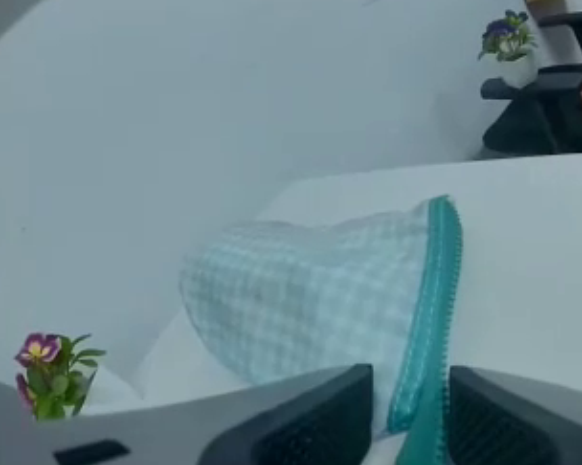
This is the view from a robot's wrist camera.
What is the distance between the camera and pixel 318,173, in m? 0.597
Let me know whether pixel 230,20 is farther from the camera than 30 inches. no
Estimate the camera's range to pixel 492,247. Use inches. 5.3
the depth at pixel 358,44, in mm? 567
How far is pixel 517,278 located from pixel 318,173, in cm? 51.0
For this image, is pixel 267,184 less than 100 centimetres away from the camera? yes
